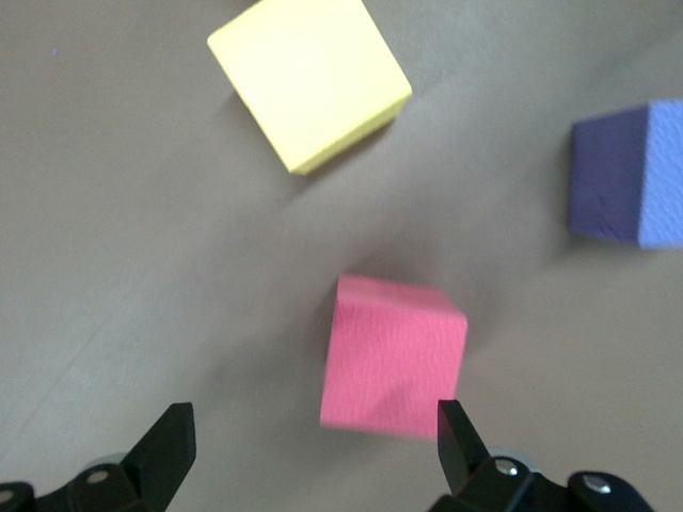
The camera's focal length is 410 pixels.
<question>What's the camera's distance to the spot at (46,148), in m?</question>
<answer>Approx. 0.226m.</answer>
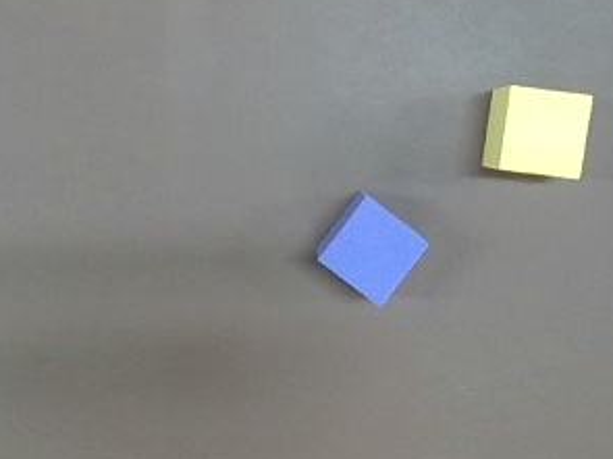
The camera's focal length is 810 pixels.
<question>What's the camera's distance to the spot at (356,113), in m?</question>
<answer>Approx. 0.644m.</answer>
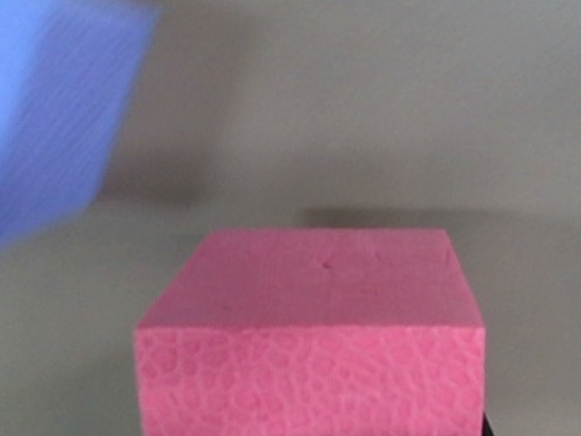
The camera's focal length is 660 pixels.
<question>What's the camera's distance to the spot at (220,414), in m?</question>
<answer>Approx. 0.113m.</answer>
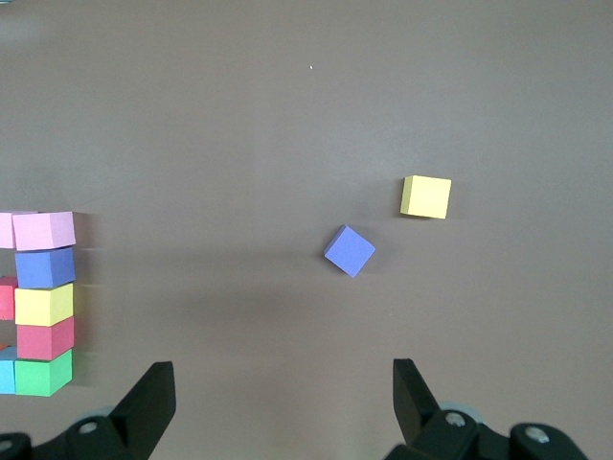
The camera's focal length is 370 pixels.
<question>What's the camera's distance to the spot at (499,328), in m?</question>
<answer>Approx. 0.660m.</answer>
